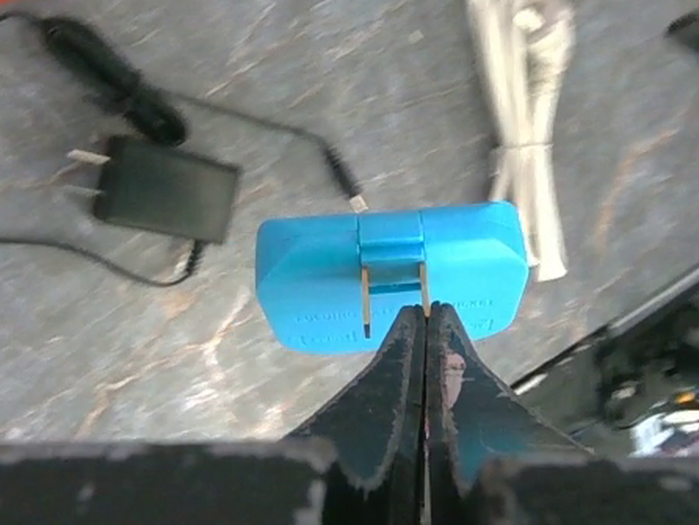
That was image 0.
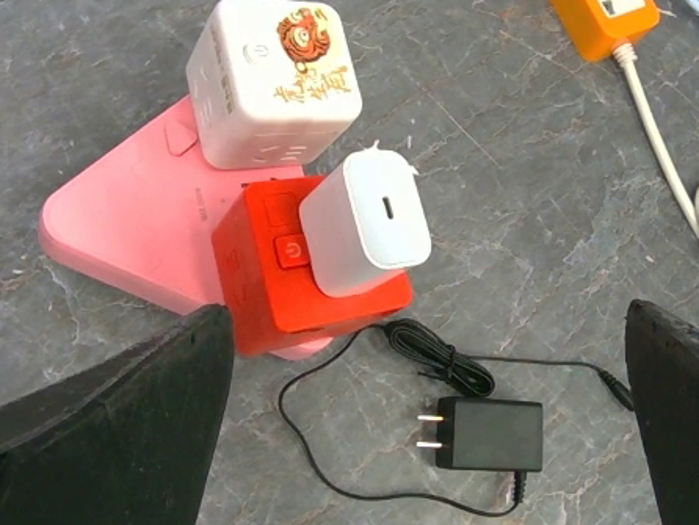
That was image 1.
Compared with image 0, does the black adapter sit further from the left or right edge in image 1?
left
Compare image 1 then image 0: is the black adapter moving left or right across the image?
left
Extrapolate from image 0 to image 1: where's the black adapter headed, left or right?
right
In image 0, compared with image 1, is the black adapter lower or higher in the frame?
higher
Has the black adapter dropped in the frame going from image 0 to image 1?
yes
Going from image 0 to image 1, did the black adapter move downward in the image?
yes
